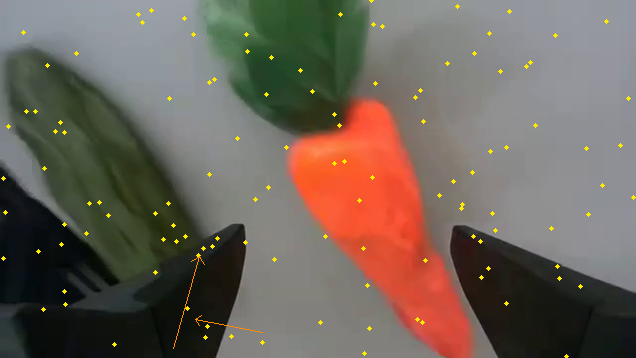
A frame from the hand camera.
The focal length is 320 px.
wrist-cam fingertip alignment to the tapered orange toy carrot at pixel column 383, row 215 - 12 mm to the right, 6 mm up.
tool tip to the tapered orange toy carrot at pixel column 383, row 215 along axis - 6 mm.
